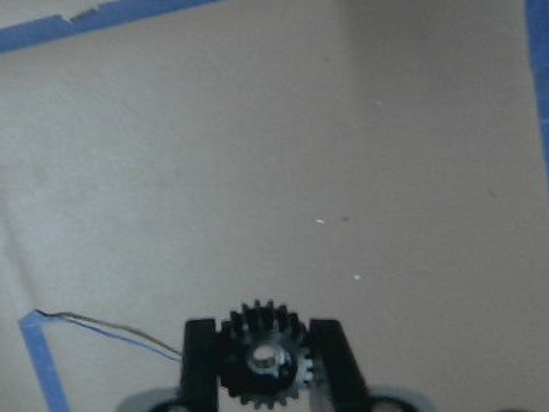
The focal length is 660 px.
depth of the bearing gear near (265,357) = 5.8 inches
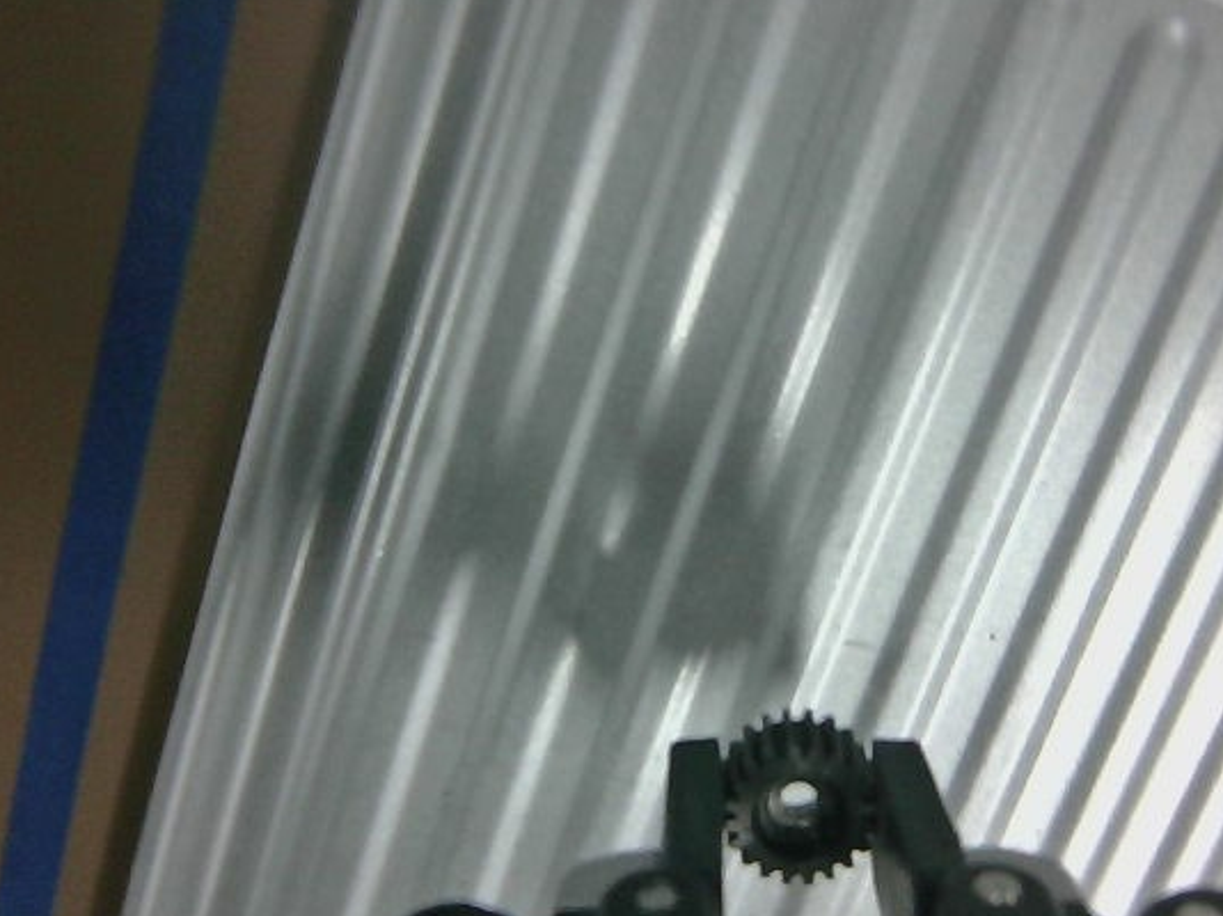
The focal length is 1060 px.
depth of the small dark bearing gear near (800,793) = 5.9 inches
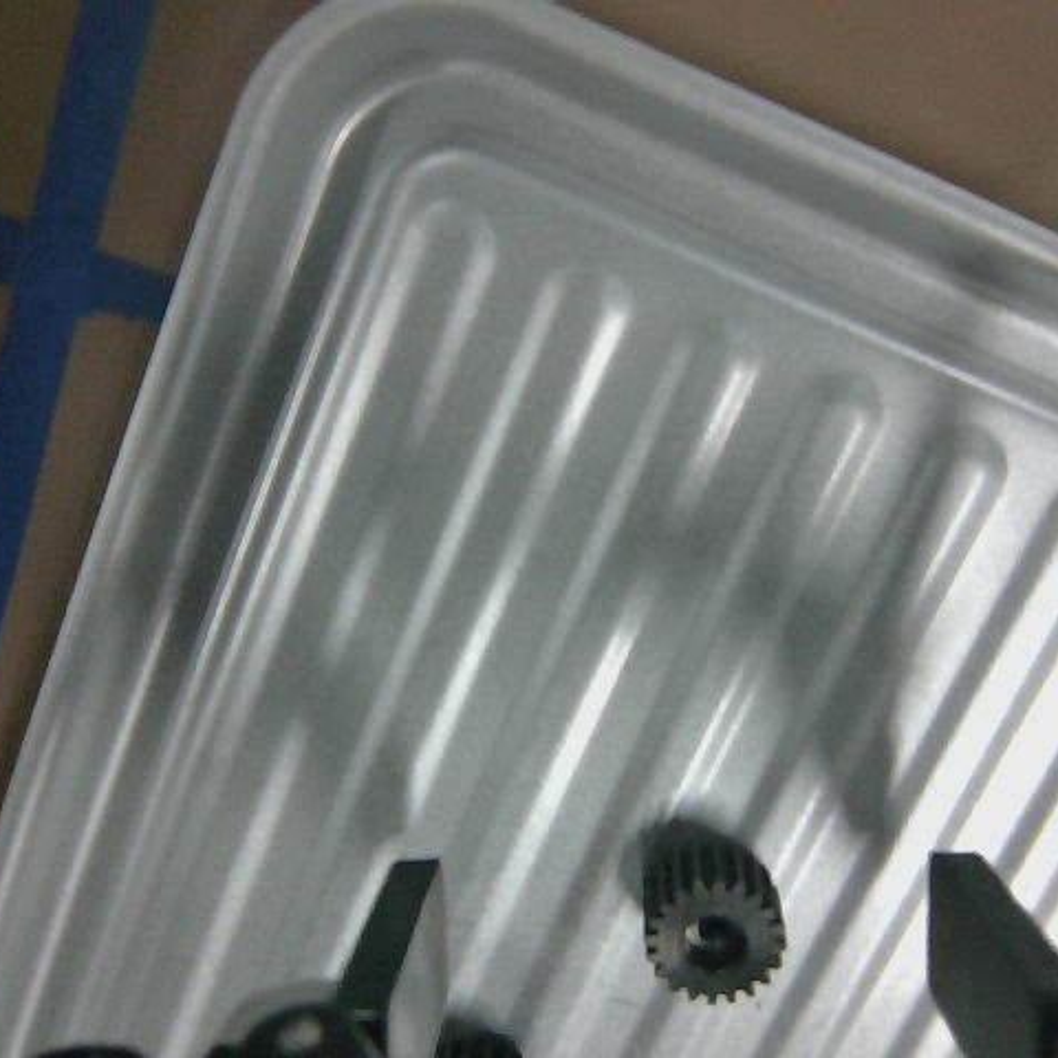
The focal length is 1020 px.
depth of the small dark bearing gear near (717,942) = 6.3 inches
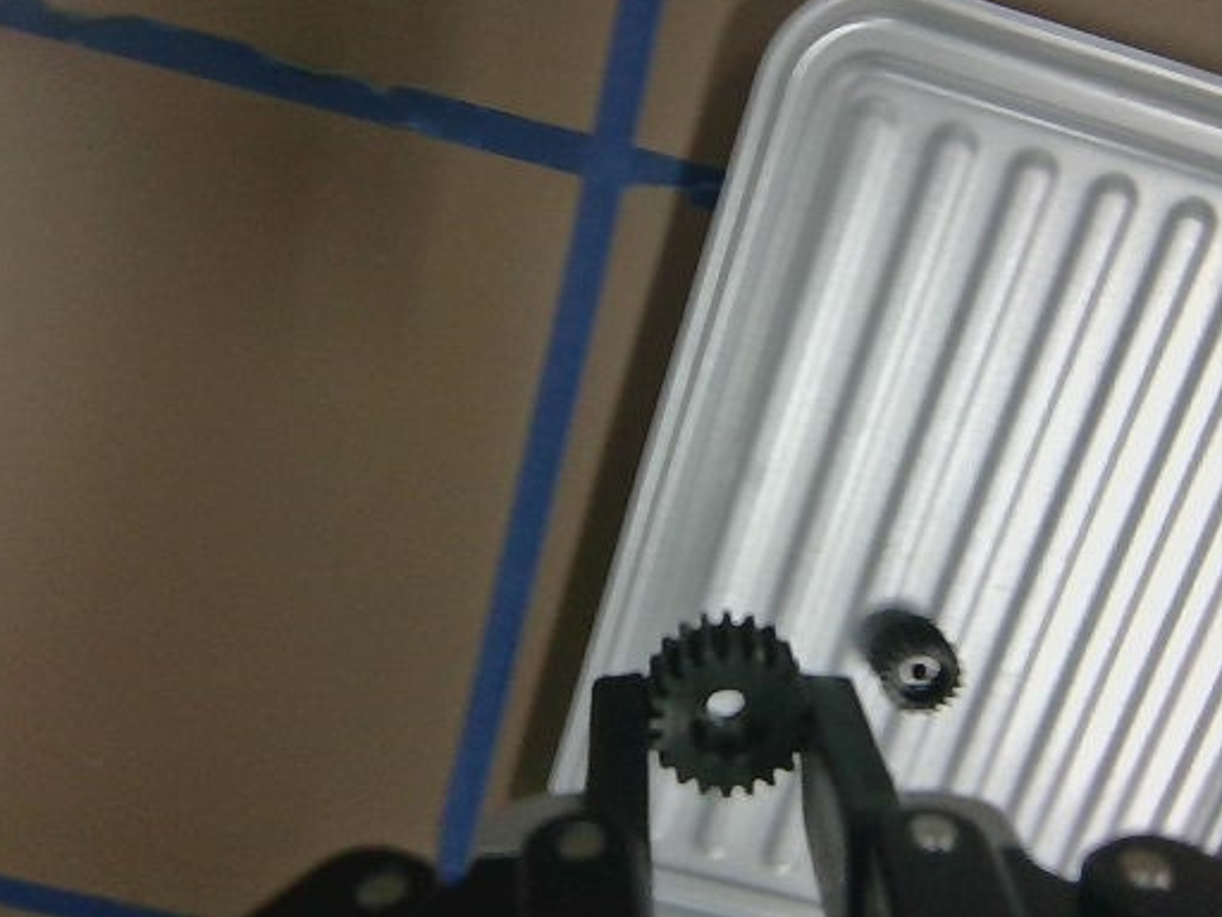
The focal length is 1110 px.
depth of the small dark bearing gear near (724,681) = 5.8 inches
